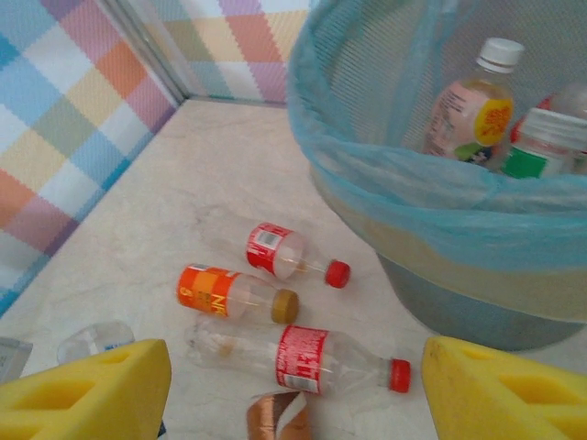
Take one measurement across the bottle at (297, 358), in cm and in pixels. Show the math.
Real size ≈ 24.3 cm
Edges: (188, 343), (410, 374)
Size in the image = √((410 − 188)² + (374 − 343)²) = 224 px
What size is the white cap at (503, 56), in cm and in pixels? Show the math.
Real size ≈ 3.0 cm
Edges: (483, 46), (516, 63)
Size in the image = √((516 − 483)² + (63 − 46)²) = 37 px
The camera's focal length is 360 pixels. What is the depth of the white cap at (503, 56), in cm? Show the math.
Distance = focal length × real size / size in the image = 360 × 3.0 / 37 = 29.2 cm
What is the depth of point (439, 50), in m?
0.31
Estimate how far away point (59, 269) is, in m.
0.65
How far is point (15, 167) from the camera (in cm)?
64.8
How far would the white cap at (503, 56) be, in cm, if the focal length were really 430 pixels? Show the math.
Distance = focal length × real size / size in the image = 430 × 3.0 / 37 = 34.9 cm
